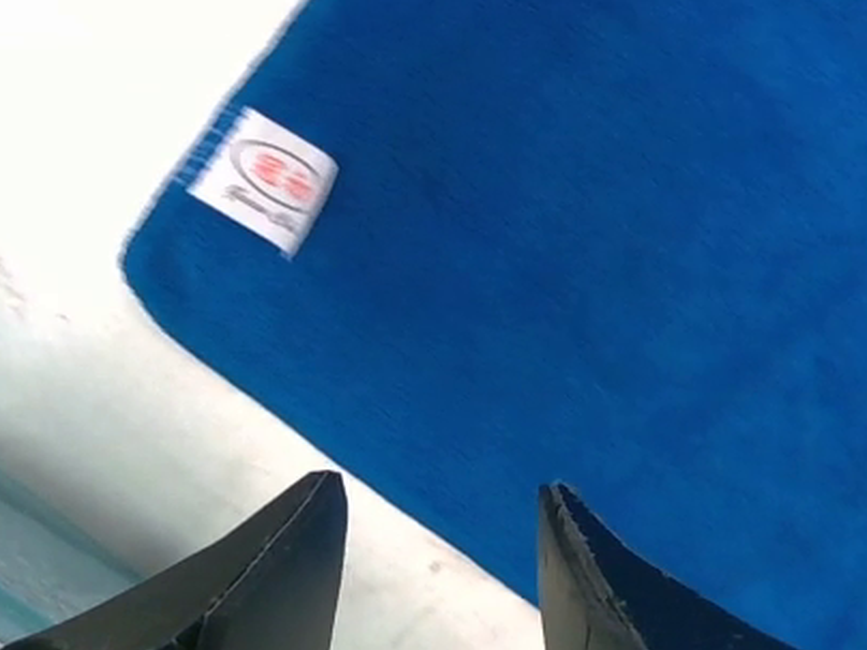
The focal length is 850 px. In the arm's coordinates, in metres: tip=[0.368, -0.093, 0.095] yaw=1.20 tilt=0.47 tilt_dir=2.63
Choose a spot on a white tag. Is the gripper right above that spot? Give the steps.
White tag: pixel (267, 179)
Spot straight below the gripper: (429, 342)
Gap right in the picture ≈ -0.038 m
Gap up in the picture ≈ 0.043 m
Picture right, in the arm's axes = (cos(yaw), sin(yaw)) = (cos(1.20), sin(1.20)) = (0.362, 0.932)
Picture up, in the arm's axes = (-sin(yaw), cos(yaw)) = (-0.932, 0.362)
Move = gap right × picture right + gap up × picture up = -0.038 × (0.362, 0.932) + 0.043 × (-0.932, 0.362) = (-0.054, -0.020) m
Goal = tip + move = (0.368, -0.093) + (-0.054, -0.020) = (0.314, -0.113) m
Length of the move = √((-0.054)² + (-0.020)²) = 0.058 m
Lined up (within 0.02 m)? 0.058 ≥ 0.02, so no
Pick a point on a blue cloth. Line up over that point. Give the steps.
Blue cloth: pixel (739, 219)
Spot straight below the gripper: (429, 342)
Gap right in the picture ≈ 0.079 m
Gap up in the picture ≈ 0.032 m
Picture right, in the arm's axes = (cos(yaw), sin(yaw)) = (cos(1.20), sin(1.20)) = (0.362, 0.932)
Picture up, in the arm's axes = (-sin(yaw), cos(yaw)) = (-0.932, 0.362)
Move = gap right × picture right + gap up × picture up = 0.079 × (0.362, 0.932) + 0.032 × (-0.932, 0.362) = (-0.001, 0.085) m
Goal = tip + move = (0.368, -0.093) + (-0.001, 0.085) = (0.367, -0.008) m
Length of the move = √((-0.001)² + 0.085²) = 0.085 m
Lined up before moving (within 0.02 m)? 0.085 ≥ 0.02, so no
